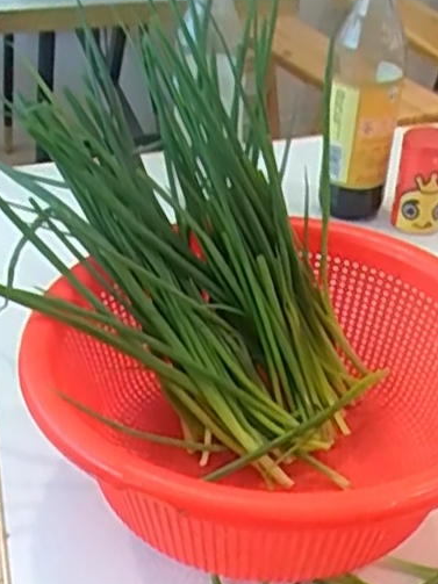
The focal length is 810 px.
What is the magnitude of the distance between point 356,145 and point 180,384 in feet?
1.21

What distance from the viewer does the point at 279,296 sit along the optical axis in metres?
0.54

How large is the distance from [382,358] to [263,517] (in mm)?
244

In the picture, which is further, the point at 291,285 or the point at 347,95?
the point at 347,95

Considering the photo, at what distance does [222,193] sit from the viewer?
0.55 m

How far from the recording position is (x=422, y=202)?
77.8 cm

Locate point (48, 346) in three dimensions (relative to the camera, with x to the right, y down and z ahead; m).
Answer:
(-0.103, 0.033, 0.486)

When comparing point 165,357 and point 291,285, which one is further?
point 291,285

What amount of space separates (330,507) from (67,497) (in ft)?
0.67

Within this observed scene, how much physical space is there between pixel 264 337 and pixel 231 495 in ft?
0.62

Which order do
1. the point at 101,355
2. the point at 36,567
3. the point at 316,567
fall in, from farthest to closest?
the point at 101,355 > the point at 36,567 > the point at 316,567

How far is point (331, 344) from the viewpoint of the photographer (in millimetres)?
567

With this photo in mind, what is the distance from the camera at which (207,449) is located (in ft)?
1.64

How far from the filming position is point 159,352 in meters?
0.49

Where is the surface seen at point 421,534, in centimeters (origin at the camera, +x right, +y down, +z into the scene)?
(12.6, 15.0, 49.3)

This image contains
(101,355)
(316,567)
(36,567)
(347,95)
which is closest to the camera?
(316,567)

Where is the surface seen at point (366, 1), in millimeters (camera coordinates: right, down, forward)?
(131, -257, 751)

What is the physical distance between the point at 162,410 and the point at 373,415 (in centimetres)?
15.1

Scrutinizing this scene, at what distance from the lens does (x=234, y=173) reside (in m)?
0.56

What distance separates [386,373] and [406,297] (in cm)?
5.4

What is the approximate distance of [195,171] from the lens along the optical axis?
58.1 cm

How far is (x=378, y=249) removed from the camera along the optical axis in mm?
564
